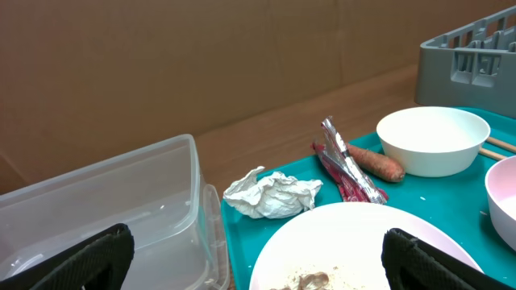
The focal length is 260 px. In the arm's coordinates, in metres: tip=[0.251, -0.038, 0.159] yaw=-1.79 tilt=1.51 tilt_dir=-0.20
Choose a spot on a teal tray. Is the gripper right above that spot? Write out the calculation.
Teal tray: pixel (452, 204)
Where the gripper would land: below the image
Gap right in the image: about 0.176 m
Gap up in the image: about 0.148 m
Image right, in the arm's axes = (cos(yaw), sin(yaw)) = (cos(-1.79), sin(-1.79)) = (-0.217, -0.976)
Image up, in the arm's axes = (-sin(yaw), cos(yaw)) = (0.976, -0.217)
Move = gap right * image right + gap up * image up = 0.176 * (-0.217, -0.976) + 0.148 * (0.976, -0.217) = (0.106, -0.204) m
New position = tip + move = (0.251, -0.038) + (0.106, -0.204) = (0.357, -0.242) m
Length of the move = sqrt(0.106^2 + (-0.204)^2) = 0.230 m
Lined up (within 0.02 m)? 0.230 >= 0.02, so no
